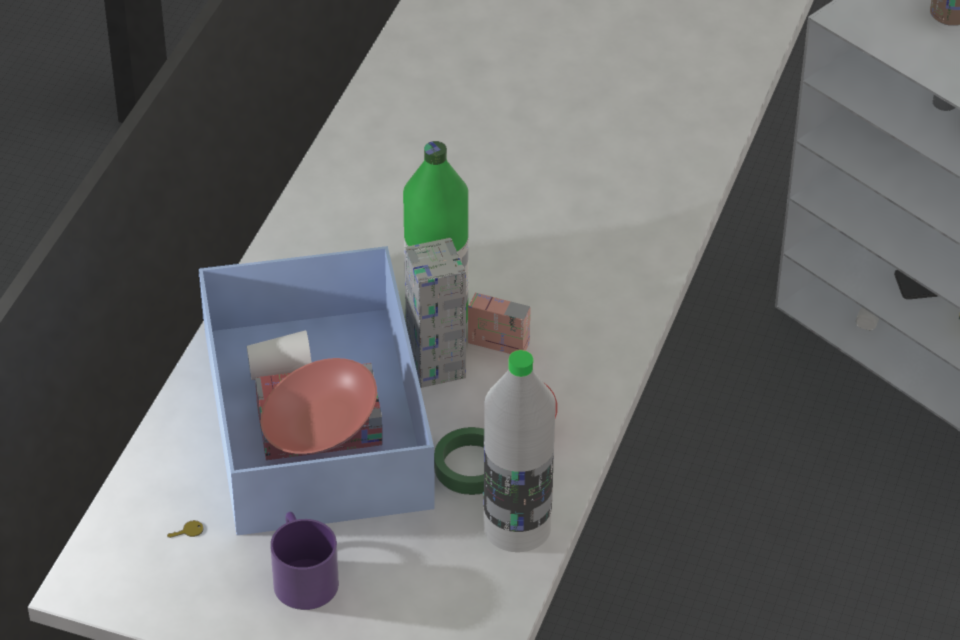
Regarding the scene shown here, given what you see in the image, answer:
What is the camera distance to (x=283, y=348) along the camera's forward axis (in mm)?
3601

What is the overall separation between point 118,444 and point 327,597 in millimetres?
787

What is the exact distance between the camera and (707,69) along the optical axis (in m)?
4.15

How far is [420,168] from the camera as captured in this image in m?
3.57

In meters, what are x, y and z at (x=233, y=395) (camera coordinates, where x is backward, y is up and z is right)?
(-3.651, -0.103, -0.335)

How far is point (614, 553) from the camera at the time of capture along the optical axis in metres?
4.61

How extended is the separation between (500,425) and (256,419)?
45.5 centimetres

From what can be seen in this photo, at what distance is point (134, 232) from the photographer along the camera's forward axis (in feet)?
12.88

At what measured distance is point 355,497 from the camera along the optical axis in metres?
3.47

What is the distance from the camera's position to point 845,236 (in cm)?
497.4

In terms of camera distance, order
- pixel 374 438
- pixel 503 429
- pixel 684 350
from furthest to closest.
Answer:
pixel 684 350, pixel 374 438, pixel 503 429

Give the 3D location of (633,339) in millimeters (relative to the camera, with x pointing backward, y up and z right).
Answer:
(-3735, -27, 213)

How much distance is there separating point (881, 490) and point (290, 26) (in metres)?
1.32

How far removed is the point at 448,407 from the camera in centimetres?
364.1

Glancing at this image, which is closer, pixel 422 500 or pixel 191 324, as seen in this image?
pixel 422 500

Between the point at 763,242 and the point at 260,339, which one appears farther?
the point at 763,242

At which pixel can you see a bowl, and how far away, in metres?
[319, 406], 3.535 metres

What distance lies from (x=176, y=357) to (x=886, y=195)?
1.28 m
